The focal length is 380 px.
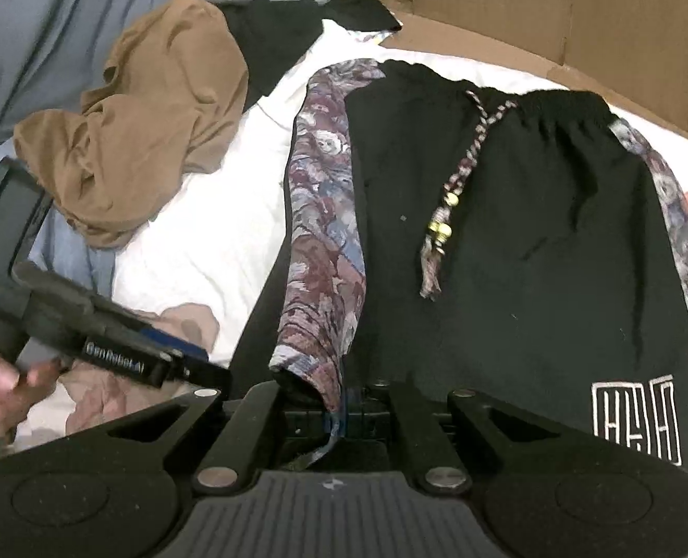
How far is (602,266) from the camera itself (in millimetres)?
284

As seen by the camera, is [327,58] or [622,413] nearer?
[622,413]

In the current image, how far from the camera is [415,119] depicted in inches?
15.43

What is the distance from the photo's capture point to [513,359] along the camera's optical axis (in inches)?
10.63

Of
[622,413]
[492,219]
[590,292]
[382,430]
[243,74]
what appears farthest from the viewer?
[243,74]

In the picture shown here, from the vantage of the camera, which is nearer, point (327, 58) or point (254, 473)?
point (254, 473)

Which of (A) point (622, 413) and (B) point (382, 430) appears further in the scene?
(A) point (622, 413)

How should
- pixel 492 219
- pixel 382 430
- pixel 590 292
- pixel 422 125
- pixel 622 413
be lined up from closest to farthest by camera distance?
pixel 382 430, pixel 622 413, pixel 590 292, pixel 492 219, pixel 422 125

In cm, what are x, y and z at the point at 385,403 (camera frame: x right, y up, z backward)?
(1.0, -3.1, -9.2)

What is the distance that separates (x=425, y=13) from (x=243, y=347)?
25.60 inches

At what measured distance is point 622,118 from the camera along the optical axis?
326mm

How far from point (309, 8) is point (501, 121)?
1.082ft

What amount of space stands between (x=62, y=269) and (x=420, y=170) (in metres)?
0.46

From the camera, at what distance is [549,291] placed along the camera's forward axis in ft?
0.94

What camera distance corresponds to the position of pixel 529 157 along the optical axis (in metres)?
0.34

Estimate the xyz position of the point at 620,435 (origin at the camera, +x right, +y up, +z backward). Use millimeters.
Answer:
(210, -120, -220)

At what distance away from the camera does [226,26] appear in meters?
0.47

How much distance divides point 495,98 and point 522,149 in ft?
0.26

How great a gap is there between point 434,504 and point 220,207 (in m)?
0.42

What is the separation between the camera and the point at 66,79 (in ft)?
1.50

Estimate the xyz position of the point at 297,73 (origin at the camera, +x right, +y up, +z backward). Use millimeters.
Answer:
(-64, 290, -487)

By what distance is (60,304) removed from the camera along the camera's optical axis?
186 mm

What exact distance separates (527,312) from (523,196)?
0.371 feet
